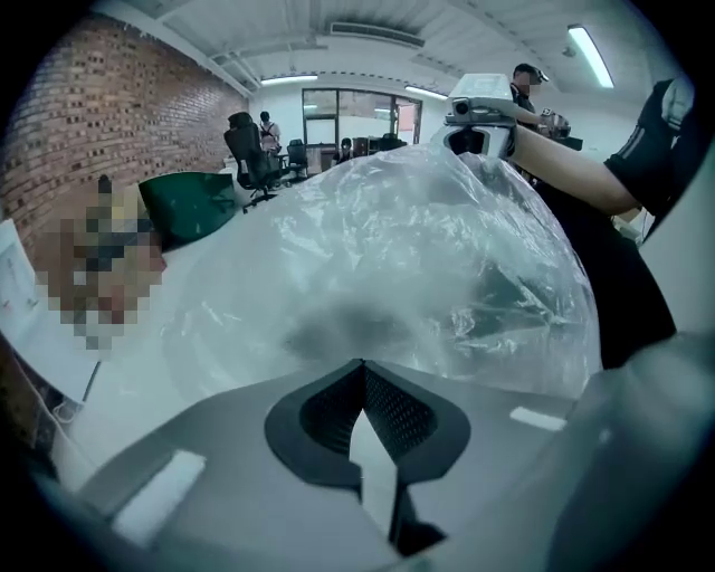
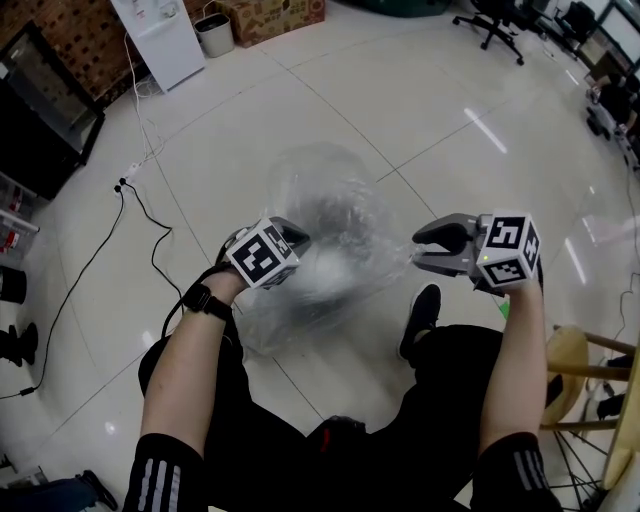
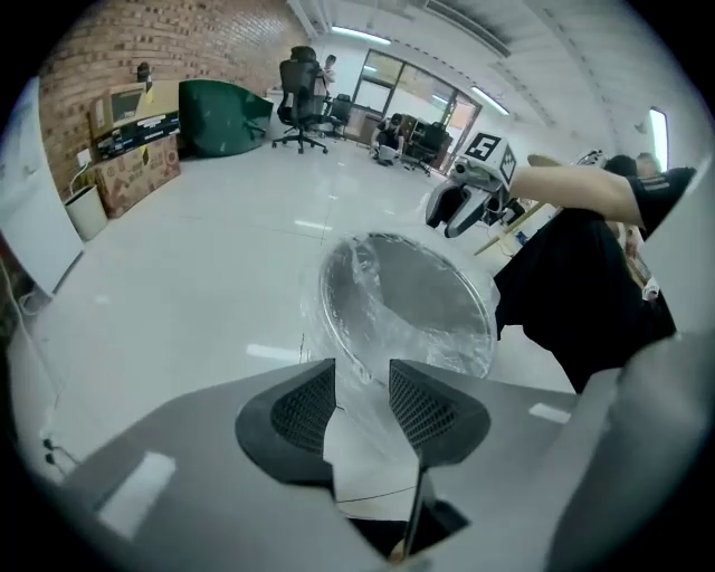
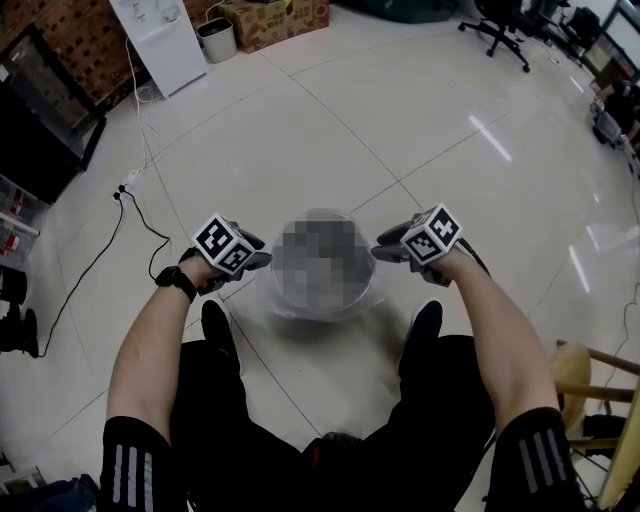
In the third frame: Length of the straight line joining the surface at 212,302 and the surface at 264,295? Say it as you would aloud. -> fifteen centimetres
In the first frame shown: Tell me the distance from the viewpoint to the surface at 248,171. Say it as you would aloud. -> one hundred forty-seven centimetres
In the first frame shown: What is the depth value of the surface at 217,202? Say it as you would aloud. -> one hundred forty centimetres
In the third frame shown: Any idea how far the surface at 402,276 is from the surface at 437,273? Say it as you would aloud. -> six centimetres
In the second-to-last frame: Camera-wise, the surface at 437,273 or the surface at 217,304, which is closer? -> the surface at 437,273
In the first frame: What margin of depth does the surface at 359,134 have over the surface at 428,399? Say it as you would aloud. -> three hundred sixty-eight centimetres
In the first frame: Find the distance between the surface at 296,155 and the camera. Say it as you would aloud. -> three hundred fifty-two centimetres
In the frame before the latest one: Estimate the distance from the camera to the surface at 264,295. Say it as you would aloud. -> forty-five centimetres
